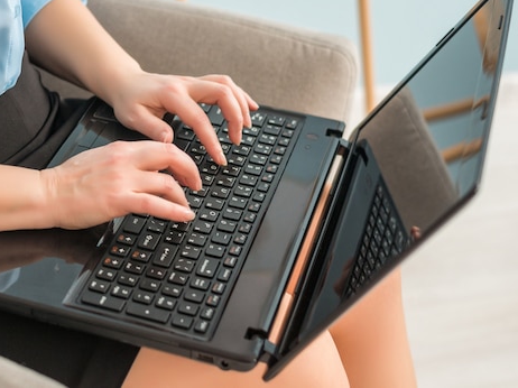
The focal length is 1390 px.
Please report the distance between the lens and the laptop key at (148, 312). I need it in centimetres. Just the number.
105.2
